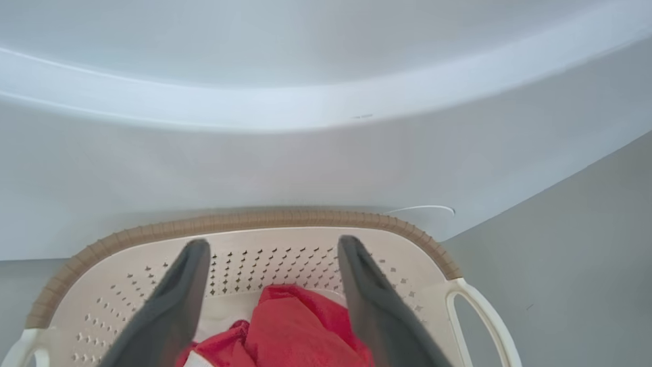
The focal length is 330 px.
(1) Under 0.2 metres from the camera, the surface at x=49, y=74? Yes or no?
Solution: Yes
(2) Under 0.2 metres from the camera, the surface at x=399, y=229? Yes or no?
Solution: No
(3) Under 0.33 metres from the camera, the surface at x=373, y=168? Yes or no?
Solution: Yes
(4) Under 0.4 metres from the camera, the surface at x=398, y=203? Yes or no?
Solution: Yes
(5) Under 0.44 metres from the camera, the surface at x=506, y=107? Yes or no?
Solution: Yes
